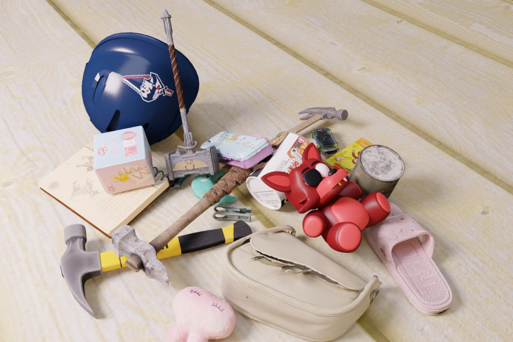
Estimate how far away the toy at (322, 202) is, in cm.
77.5
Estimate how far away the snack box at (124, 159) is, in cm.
84.4
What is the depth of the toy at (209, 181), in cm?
89.3
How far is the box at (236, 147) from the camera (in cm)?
90.3
